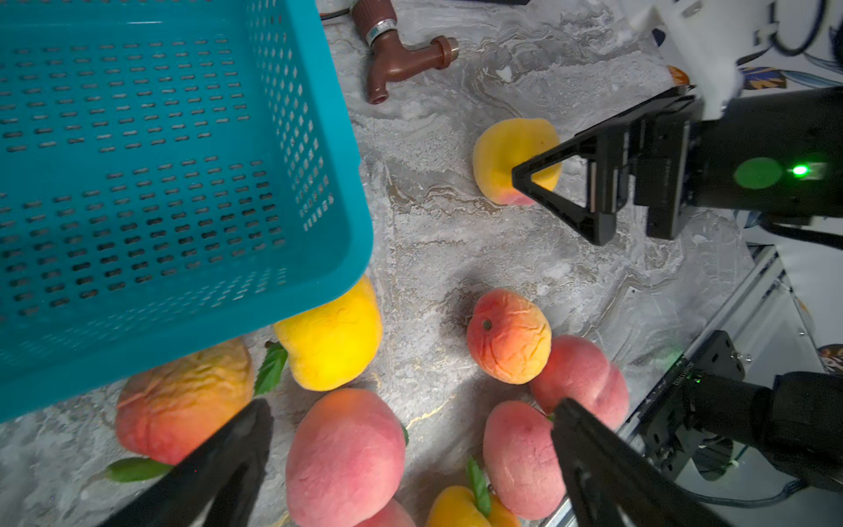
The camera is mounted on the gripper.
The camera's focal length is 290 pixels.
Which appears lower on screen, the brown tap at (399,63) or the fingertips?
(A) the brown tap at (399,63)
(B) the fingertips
B
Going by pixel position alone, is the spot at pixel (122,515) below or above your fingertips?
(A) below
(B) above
A
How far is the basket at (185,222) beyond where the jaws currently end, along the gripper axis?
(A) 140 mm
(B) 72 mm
A
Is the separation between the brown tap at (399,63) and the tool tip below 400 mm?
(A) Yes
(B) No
A
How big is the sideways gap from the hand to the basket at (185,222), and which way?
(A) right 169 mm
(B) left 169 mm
B
